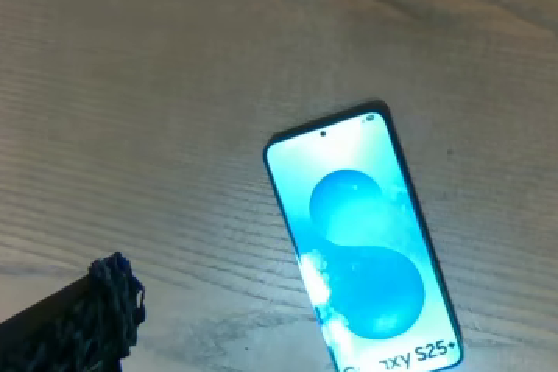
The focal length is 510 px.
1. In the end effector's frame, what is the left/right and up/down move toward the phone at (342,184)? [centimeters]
left by 0.5 and down by 8.8
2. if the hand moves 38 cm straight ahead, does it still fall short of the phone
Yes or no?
no
